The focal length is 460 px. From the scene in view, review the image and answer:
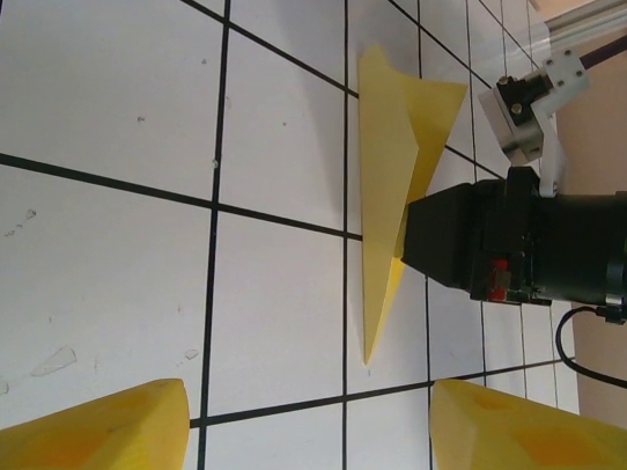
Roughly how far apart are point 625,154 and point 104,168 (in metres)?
0.74

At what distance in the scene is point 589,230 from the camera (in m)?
0.22

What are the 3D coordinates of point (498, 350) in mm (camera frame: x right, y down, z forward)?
(178, 111, 446)

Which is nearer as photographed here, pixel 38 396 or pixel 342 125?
pixel 38 396

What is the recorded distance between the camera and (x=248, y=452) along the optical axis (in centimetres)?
22.1

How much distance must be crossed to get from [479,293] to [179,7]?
20.3 centimetres

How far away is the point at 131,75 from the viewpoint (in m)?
0.20

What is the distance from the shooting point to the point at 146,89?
0.662 ft

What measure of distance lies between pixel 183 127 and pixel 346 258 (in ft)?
0.43

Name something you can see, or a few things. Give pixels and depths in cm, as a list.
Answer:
- paper plane (386, 174): 29.4 cm

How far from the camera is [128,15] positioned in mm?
199

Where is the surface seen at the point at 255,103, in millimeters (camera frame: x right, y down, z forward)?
(-32, -72, 249)

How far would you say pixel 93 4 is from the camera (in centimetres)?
18.8

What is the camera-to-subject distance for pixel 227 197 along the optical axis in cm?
22.9

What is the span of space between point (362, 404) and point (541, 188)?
165 mm

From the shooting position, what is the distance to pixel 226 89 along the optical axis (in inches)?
9.27

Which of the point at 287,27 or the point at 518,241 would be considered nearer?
the point at 518,241

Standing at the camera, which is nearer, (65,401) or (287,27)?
(65,401)
